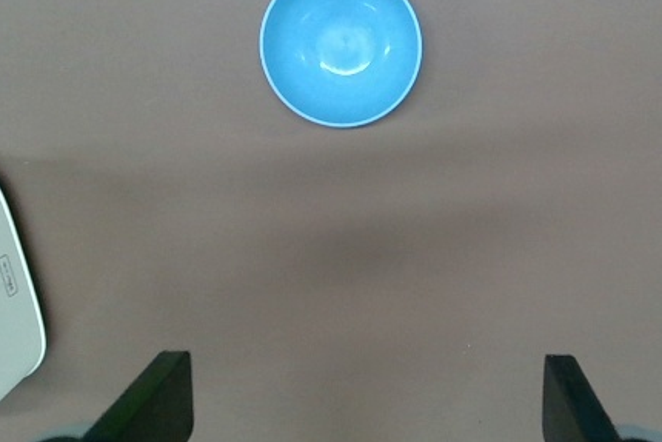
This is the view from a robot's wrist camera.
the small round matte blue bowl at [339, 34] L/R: Left
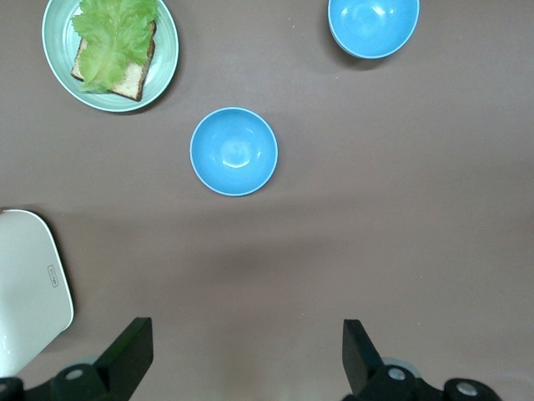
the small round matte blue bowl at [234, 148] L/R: Left
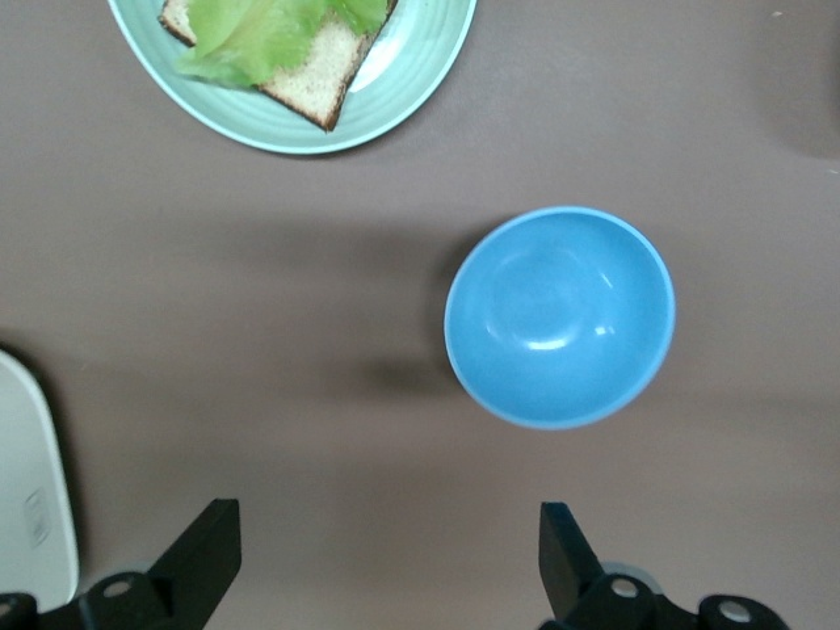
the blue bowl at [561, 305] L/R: Right
